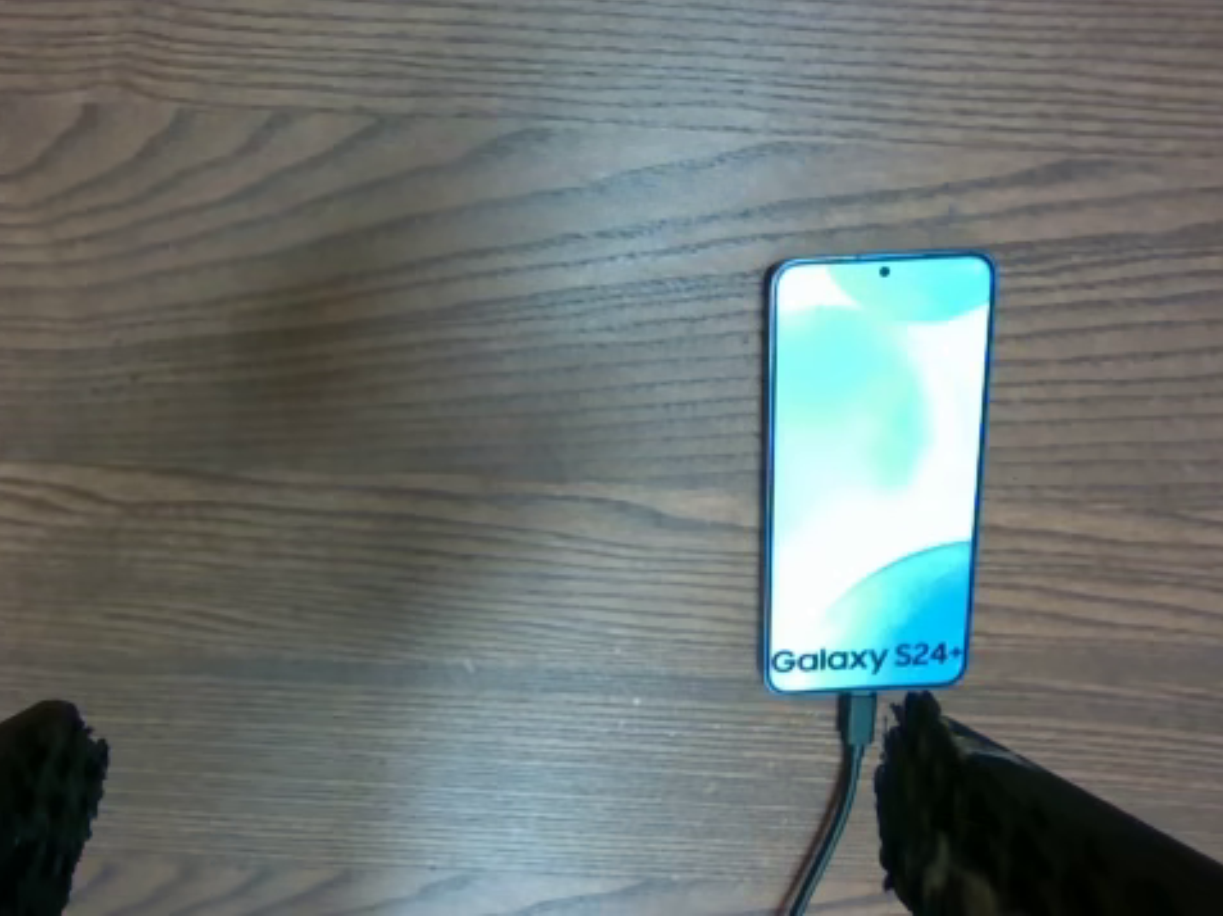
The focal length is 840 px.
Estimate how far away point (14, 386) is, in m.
0.288
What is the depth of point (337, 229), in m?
0.278
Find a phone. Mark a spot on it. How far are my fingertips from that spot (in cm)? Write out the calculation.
Where the fingertips would meet: at (491, 751), depth ≈ 9.5 cm
Phone: at (875, 316), depth ≈ 27.7 cm
Ahead = object depth - fingertip depth = 27.7 - 9.5 = 18.2 cm
Right of the fingertips ≈ 12.6 cm
Down from the fingertips ≈ -8.0 cm
Total distance = √(ahead² + right² + down²) = √(18.2² + 12.6² + (-8.0)²) = 23.5 cm
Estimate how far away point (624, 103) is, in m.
0.270
